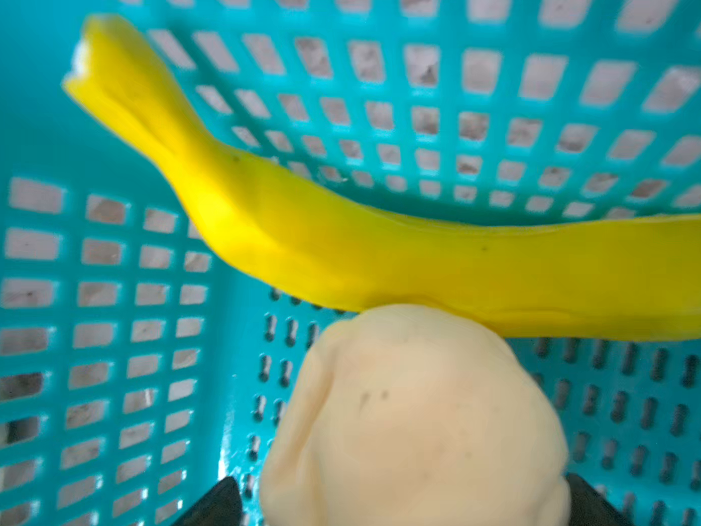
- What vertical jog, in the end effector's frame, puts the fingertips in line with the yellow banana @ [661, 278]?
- up: 56 millimeters
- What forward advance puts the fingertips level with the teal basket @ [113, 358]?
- 20 millimeters
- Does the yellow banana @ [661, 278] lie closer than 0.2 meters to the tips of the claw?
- yes
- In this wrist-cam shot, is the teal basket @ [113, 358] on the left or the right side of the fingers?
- left
